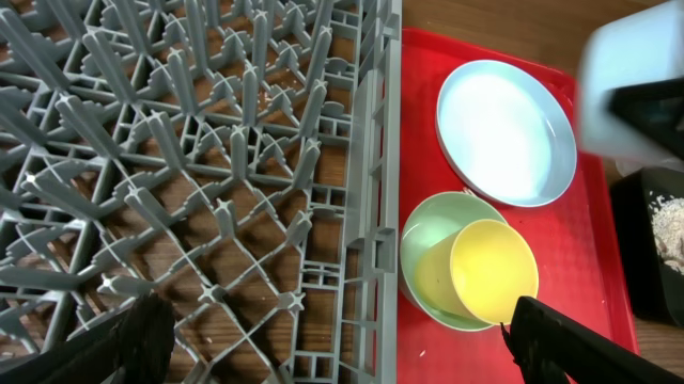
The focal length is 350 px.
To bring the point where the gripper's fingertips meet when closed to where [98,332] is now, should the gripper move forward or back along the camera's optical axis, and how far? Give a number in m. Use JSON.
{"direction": "back", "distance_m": 0.024}

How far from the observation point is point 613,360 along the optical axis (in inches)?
2.40

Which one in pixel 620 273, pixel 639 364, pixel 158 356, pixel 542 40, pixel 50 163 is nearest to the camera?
pixel 639 364

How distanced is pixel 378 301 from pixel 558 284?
0.843 feet

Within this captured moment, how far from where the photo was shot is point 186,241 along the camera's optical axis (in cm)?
28.8

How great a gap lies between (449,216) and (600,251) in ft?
0.675

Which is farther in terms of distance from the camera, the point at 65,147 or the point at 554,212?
the point at 554,212

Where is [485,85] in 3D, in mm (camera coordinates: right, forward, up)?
(175, 423, 132)

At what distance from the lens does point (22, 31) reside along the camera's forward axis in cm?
23.2

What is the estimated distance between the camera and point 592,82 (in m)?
0.236

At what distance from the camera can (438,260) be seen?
27.1 centimetres

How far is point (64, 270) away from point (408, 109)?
0.346 m

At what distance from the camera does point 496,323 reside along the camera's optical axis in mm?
245

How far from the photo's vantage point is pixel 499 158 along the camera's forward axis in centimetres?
39.7

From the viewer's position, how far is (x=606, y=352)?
6.3 centimetres

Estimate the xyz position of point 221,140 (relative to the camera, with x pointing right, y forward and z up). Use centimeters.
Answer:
(-10.7, 30.6, 4.7)

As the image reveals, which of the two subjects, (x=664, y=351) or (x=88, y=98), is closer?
(x=88, y=98)

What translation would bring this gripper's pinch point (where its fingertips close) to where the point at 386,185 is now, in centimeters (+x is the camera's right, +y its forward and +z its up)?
(3.1, 14.6, 3.9)

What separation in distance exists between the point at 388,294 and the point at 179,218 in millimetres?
184

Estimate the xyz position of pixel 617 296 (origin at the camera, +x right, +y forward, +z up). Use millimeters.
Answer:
(299, 374, -113)

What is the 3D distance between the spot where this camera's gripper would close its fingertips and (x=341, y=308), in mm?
212

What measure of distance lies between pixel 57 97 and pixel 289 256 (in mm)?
233

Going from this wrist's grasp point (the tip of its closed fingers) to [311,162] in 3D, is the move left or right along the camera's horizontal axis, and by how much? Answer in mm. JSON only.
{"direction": "left", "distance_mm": 23}

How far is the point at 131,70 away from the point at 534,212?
0.438 meters

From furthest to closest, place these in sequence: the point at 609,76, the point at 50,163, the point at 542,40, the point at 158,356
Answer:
the point at 542,40 → the point at 50,163 → the point at 609,76 → the point at 158,356

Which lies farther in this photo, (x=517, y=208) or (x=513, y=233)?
(x=517, y=208)

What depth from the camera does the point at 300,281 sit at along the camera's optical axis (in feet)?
0.959
